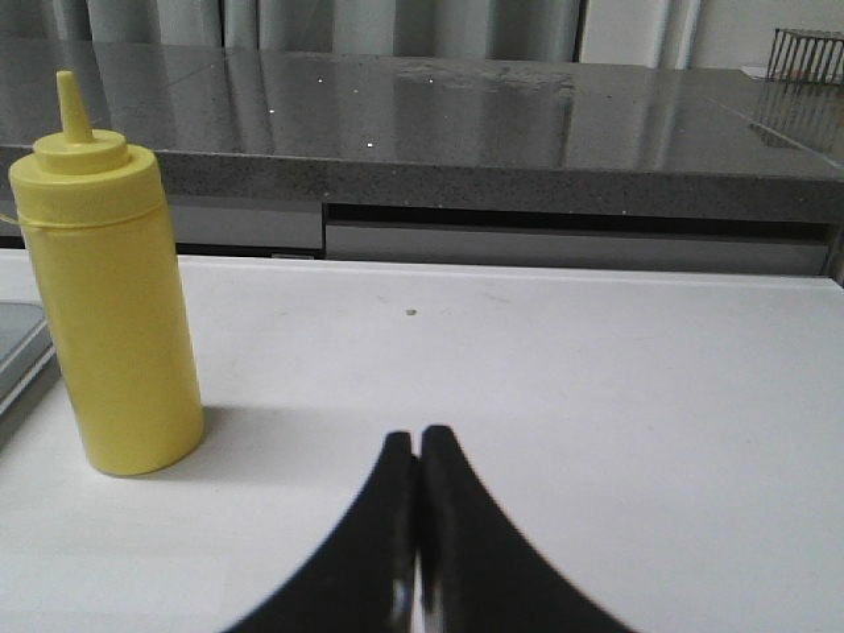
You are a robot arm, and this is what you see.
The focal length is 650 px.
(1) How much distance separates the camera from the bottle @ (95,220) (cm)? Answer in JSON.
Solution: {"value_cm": 28}
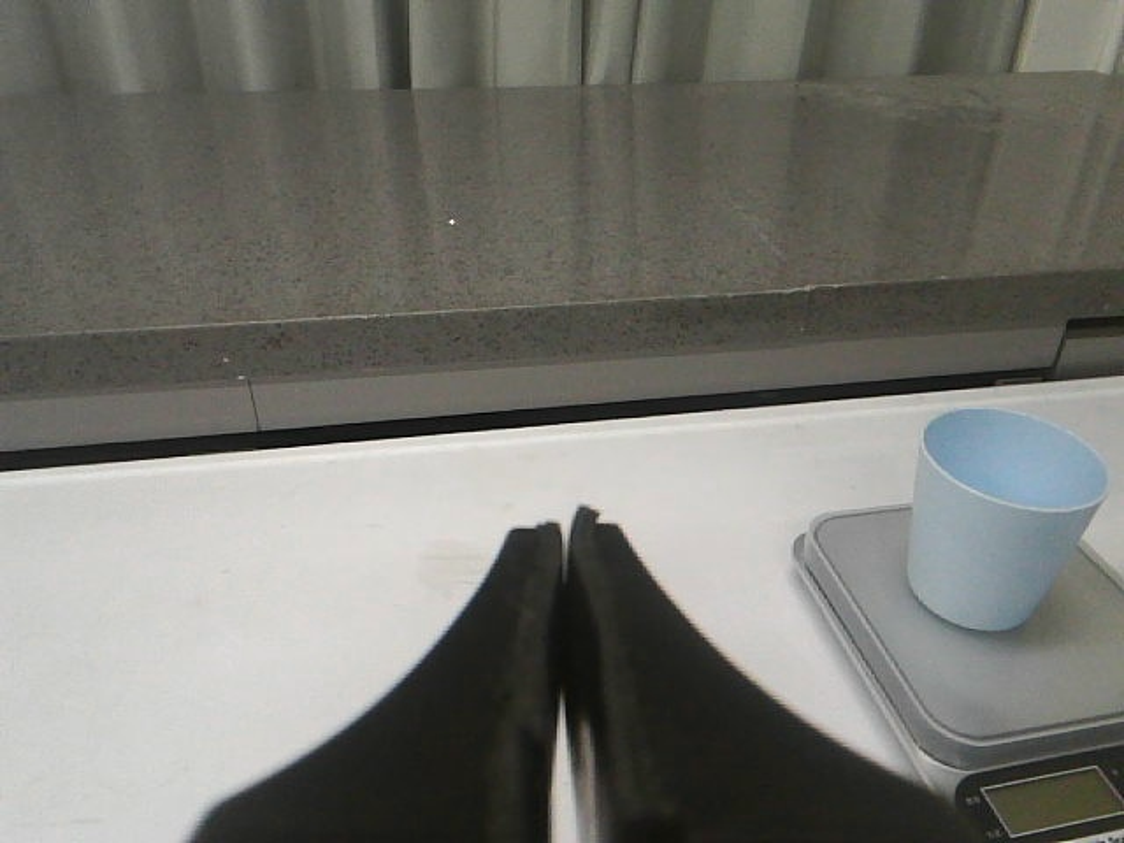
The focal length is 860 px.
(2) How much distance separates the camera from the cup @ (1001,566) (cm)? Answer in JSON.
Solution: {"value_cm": 37}
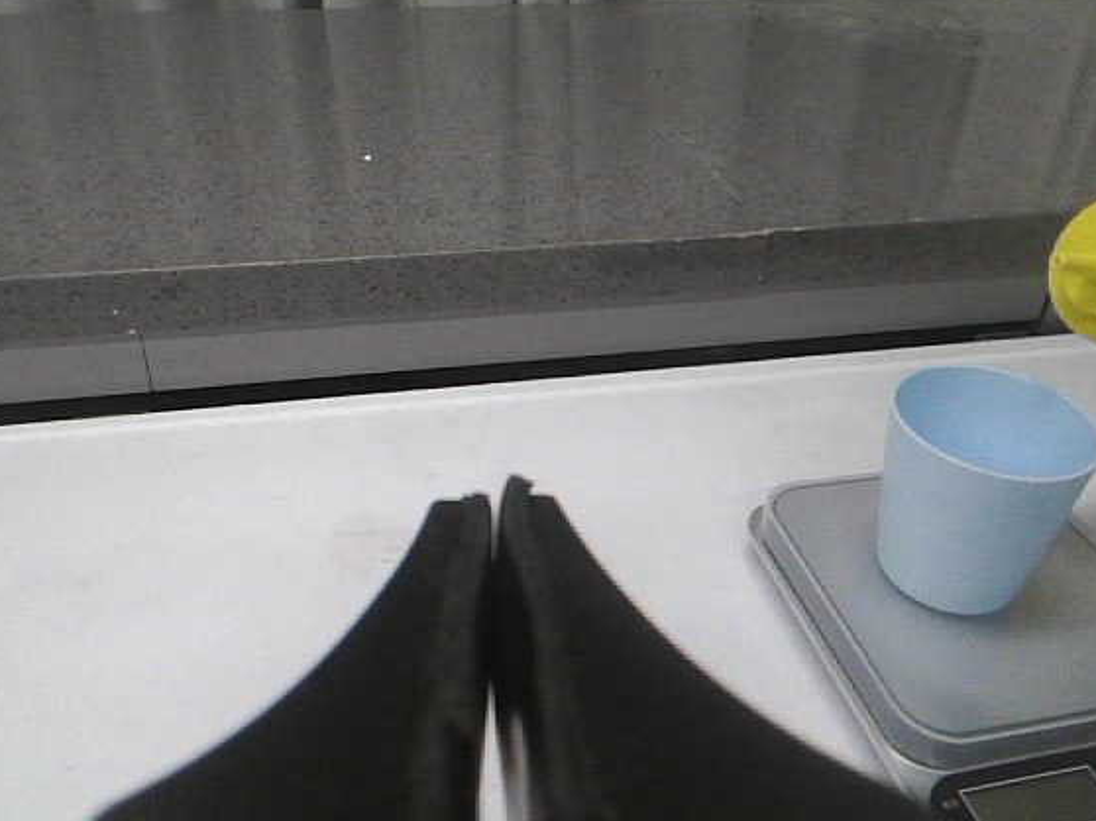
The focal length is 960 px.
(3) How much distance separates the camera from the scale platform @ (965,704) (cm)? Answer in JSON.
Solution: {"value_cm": 37}
